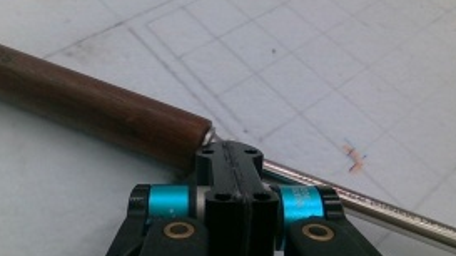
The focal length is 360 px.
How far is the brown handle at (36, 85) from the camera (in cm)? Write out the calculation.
Actual size: about 1.6 cm
Endpoints: (28, 108), (45, 63)
Size in pixels = sqrt((45 - 28)^2 + (108 - 63)^2) = 48 px
Depth = focal length * actual size / size in pixels = 360 * 1.6 / 48 = 12.0 cm
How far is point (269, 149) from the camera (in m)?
0.12
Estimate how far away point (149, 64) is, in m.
0.14
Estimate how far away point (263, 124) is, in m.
0.13
